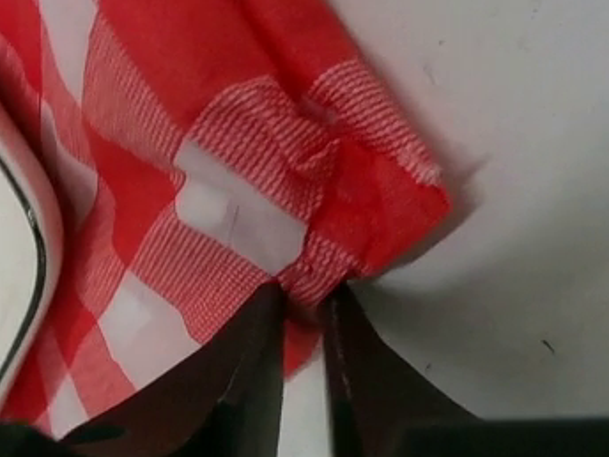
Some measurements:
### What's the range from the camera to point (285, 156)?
0.123 meters

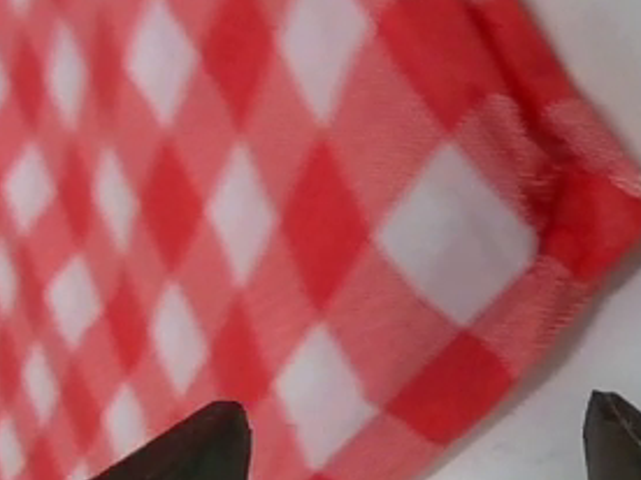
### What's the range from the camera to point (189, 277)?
0.280 meters

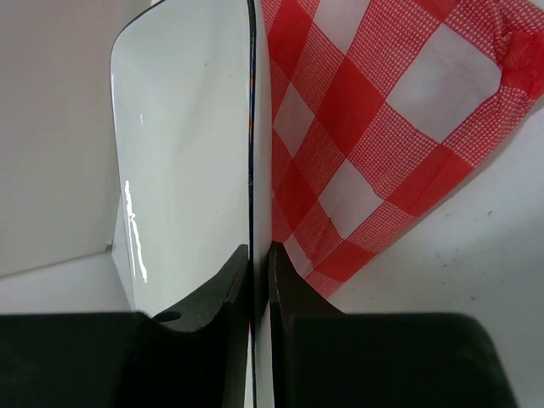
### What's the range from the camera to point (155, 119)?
0.216 meters

